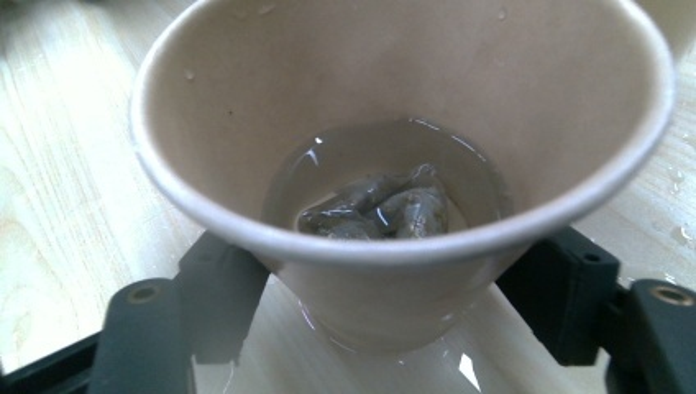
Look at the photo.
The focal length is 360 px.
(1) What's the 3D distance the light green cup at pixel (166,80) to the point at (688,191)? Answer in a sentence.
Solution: I don't see any light green cup in this image.
(2) the depth at the paper cup at pixel (394,156)? Answer in a sentence.
Solution: The paper cup at pixel (394,156) sits 4.2 in from the camera.
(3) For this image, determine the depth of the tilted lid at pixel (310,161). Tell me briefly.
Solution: I don't see any tilted lid in this image.
